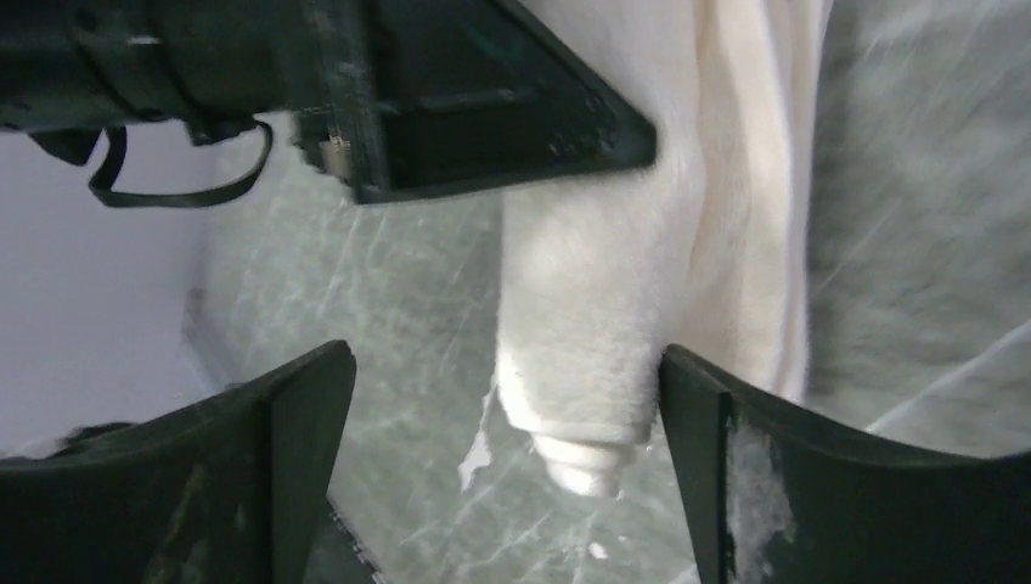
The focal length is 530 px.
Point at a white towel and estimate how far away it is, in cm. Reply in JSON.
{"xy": [653, 256], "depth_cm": 14.5}
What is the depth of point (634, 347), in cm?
14.2
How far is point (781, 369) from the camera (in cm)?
15.2
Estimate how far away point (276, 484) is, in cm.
10.4
